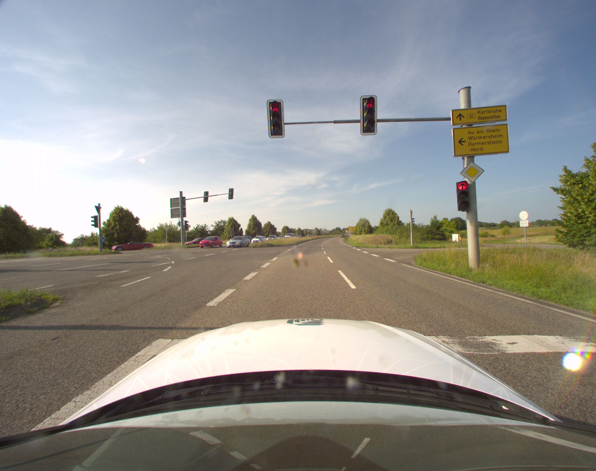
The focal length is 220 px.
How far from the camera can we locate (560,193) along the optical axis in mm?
12107

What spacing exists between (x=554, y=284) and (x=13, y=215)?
59.0 m

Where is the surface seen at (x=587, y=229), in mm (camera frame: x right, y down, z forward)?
(13808, -239, 10796)

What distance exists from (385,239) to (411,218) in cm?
663

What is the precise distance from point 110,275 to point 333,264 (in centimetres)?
950

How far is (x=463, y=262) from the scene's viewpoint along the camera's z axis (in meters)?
9.13

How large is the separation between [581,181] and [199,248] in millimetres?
31294

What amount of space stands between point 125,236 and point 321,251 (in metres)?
36.6

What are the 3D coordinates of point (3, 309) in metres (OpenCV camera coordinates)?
(-5.81, 1.45, 4.34)

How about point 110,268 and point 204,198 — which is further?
point 204,198

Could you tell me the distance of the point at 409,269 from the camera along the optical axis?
9755mm

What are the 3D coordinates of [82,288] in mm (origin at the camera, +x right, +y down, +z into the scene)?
(-6593, 1607, 6704)

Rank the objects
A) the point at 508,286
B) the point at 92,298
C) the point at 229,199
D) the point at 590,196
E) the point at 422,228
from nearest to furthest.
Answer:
the point at 92,298, the point at 508,286, the point at 590,196, the point at 229,199, the point at 422,228

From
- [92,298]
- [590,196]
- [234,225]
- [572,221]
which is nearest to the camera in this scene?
[92,298]

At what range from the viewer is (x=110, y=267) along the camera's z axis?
38.0 feet

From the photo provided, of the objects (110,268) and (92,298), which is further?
(110,268)

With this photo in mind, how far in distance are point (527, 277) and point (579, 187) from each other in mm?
9084

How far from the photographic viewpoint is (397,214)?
44.4 m

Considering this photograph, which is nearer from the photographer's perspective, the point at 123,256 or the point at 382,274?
the point at 382,274

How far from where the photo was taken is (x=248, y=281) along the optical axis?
7502 millimetres

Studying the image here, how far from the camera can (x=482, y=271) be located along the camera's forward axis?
7899mm

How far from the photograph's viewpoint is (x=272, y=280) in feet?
24.8

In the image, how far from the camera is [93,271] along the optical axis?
10.0 metres
